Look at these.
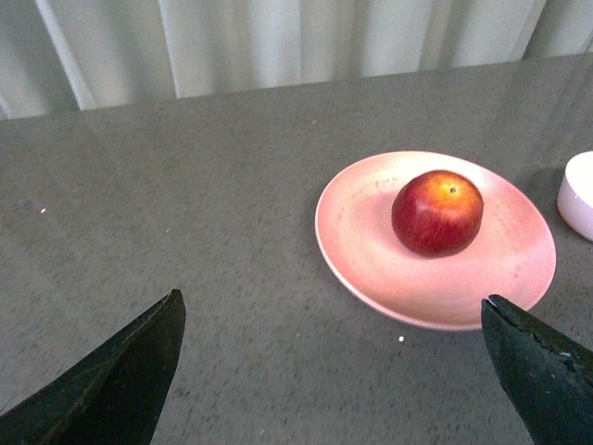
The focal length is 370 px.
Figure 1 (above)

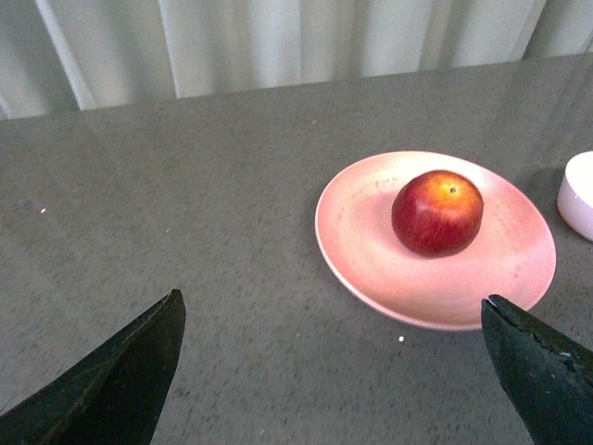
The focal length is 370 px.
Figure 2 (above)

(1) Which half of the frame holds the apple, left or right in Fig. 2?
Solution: right
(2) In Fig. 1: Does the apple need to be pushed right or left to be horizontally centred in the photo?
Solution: left
